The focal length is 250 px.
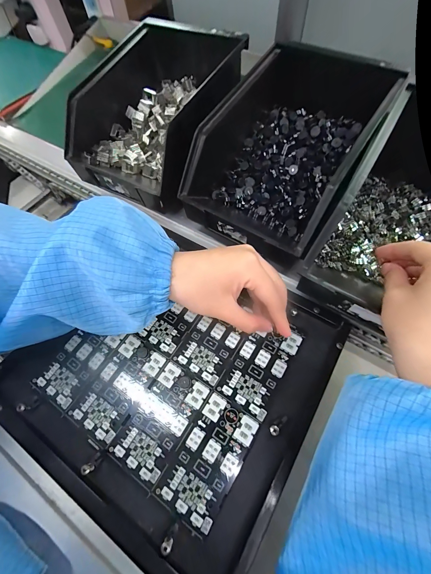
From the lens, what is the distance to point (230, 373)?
263 mm

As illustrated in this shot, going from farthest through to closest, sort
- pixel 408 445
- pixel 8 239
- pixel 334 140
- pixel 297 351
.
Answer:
1. pixel 334 140
2. pixel 297 351
3. pixel 8 239
4. pixel 408 445

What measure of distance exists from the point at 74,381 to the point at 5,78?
0.912 metres

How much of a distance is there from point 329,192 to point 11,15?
1092 mm

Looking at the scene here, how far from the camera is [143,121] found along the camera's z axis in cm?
38.5

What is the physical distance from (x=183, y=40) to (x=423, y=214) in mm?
390

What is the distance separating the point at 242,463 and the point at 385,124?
0.336 metres

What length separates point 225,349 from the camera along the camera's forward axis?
0.276 m

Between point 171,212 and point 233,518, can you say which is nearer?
point 233,518

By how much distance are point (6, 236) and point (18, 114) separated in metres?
0.541

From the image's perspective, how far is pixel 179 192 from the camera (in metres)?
0.283

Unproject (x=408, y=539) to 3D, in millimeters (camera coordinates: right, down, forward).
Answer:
(98, 128, 127)

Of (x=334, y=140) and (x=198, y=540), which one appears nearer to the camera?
(x=198, y=540)

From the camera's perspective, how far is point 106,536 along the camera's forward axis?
20.8 centimetres

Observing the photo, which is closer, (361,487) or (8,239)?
(361,487)

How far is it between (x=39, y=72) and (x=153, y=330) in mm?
850

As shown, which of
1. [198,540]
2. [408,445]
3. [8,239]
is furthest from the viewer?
[198,540]

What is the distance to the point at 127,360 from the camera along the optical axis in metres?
0.276

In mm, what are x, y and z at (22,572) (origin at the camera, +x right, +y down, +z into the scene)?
(-130, 193, 169)

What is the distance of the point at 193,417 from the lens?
24.7 centimetres

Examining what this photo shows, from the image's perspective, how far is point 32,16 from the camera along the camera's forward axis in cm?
69.7

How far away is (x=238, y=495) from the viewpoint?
0.218 m

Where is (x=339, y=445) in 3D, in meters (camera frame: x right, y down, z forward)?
(0.075, 0.096, 0.151)
